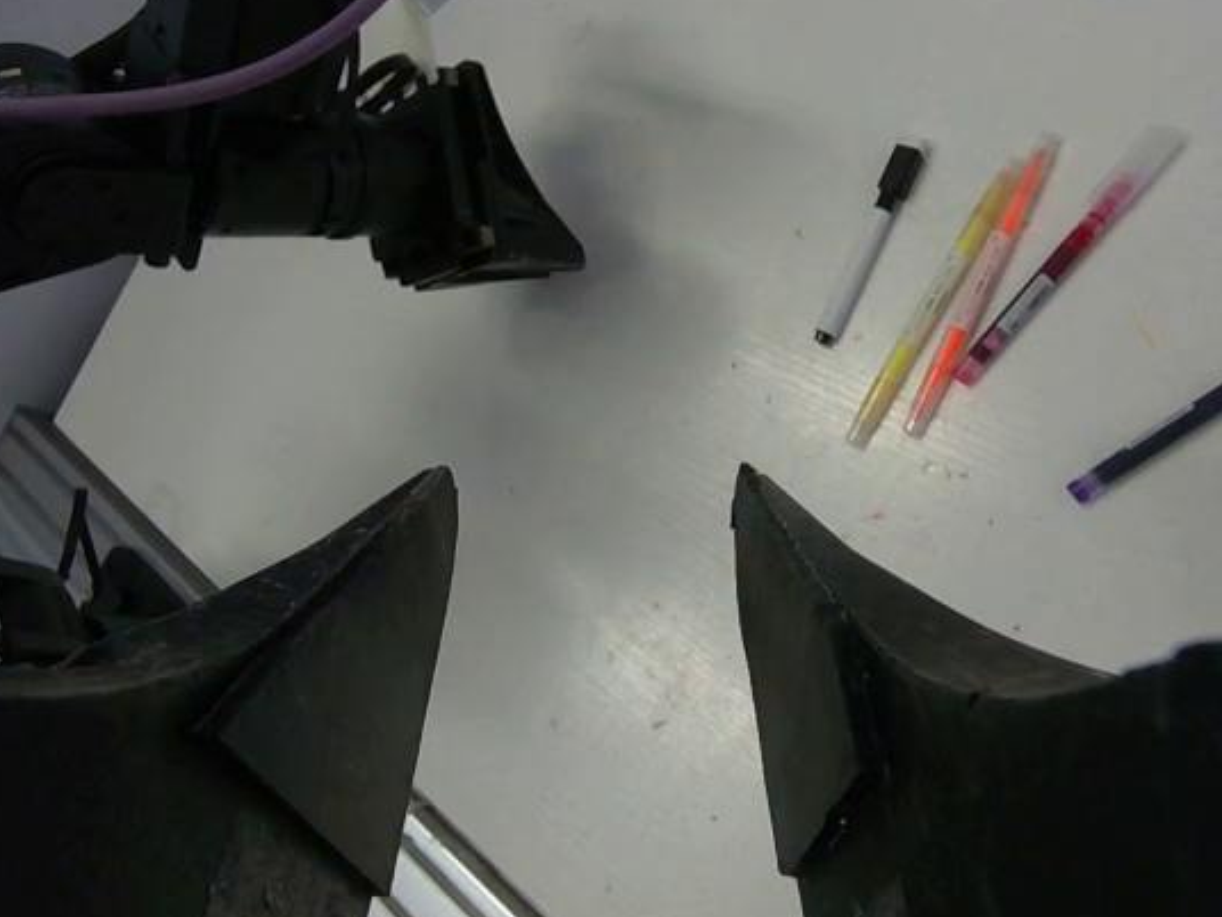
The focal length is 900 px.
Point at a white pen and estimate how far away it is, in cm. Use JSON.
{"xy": [894, 181], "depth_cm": 43.4}
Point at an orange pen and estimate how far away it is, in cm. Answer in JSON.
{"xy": [997, 254], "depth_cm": 40.8}
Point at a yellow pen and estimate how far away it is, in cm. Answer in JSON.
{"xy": [906, 352], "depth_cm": 41.7}
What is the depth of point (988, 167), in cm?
42.6
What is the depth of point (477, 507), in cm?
51.1
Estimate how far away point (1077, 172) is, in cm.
40.7
